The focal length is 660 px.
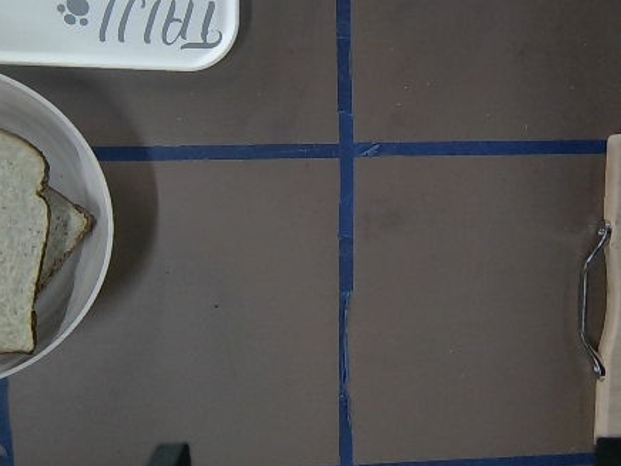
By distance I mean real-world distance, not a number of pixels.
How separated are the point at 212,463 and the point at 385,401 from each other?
0.134 metres

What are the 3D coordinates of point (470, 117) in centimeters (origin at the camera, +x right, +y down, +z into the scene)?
(11.3, -8.1, 46.1)

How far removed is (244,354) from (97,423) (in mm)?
115

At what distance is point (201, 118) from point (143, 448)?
0.240m

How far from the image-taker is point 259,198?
46.5cm

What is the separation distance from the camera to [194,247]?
1.535ft

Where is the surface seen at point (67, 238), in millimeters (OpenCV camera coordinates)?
(-157, 4, 437)

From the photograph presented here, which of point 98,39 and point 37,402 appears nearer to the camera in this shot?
point 98,39

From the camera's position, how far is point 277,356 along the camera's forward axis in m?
0.482

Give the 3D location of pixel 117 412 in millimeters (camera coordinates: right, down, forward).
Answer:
(-138, 128, 483)

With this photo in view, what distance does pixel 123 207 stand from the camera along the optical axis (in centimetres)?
46.3

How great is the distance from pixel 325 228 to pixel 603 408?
245 millimetres

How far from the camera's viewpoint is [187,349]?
1.570 ft

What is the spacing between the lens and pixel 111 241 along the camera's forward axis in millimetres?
440

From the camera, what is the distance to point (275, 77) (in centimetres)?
45.3

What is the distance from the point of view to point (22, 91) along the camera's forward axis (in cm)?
41.5

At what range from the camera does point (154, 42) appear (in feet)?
1.460

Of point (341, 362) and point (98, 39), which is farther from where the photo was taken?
point (341, 362)

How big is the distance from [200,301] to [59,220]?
0.356ft

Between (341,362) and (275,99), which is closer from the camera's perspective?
(275,99)

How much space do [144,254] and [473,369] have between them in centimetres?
25.2
